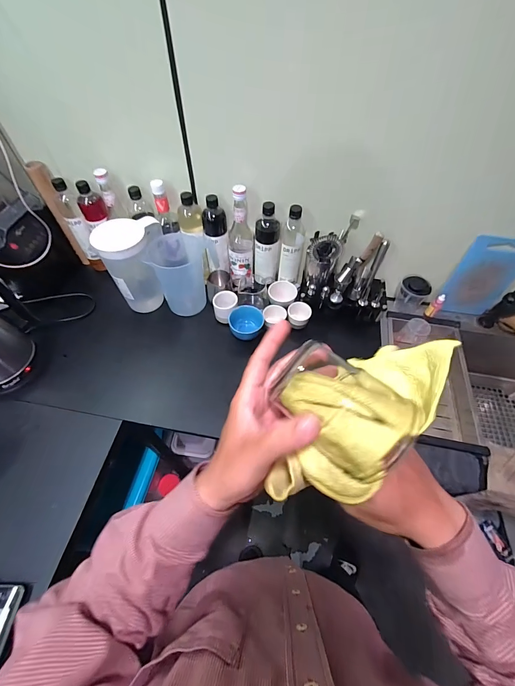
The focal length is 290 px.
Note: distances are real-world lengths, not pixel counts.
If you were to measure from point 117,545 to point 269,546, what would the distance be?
1264mm

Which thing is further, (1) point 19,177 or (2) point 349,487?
(1) point 19,177

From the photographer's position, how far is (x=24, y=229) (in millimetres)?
820

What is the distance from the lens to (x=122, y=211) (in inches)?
31.56

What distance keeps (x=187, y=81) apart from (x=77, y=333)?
669 millimetres

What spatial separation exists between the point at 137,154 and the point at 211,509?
85.0cm

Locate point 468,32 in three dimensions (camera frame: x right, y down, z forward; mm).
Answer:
(415, -610, 575)

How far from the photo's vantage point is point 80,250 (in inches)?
36.65

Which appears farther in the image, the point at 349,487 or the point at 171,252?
the point at 171,252

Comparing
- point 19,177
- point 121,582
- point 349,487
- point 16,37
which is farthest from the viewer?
point 19,177

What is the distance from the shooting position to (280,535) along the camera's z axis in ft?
4.36

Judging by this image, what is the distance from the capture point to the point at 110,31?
0.61 m

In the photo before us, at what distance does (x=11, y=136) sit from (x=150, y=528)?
0.95 meters

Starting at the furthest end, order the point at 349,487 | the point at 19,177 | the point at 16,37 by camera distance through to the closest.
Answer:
the point at 19,177, the point at 16,37, the point at 349,487

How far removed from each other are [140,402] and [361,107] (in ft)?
3.19

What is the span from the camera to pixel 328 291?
2.591 feet

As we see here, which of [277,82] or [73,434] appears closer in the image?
[277,82]

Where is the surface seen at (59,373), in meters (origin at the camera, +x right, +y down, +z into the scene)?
(-0.515, 0.079, 0.762)

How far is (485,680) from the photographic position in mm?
255

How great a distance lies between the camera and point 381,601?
43.44 inches

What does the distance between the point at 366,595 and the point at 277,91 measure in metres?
1.68

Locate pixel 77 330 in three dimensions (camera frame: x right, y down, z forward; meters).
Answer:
(-0.509, -0.034, 0.826)

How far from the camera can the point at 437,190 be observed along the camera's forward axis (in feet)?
2.34
